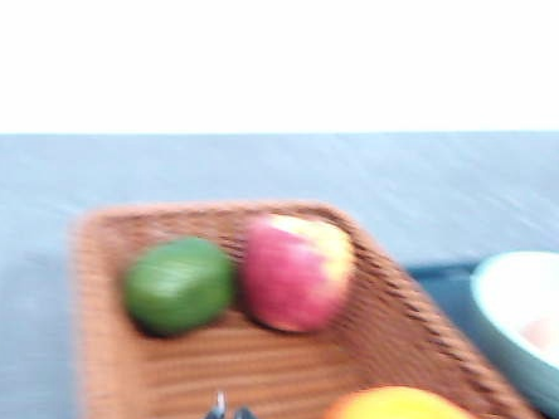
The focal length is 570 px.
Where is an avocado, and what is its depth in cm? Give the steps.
Position in the image: (180, 283)
Edge pixels: (125, 303), (233, 267)
Size in the image = √((233 − 125)² + (303 − 267)²) = 114 px
Real size ≈ 7.3 cm
Depth = focal length × real size / size in the image = 570 × 7.3 / 114 = 36.5 cm
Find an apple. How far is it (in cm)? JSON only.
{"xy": [297, 266], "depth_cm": 33.9}
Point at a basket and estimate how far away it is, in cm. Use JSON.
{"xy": [151, 388], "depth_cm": 32.5}
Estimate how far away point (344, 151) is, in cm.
70.3
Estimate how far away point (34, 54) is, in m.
0.63
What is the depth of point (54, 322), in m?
0.39
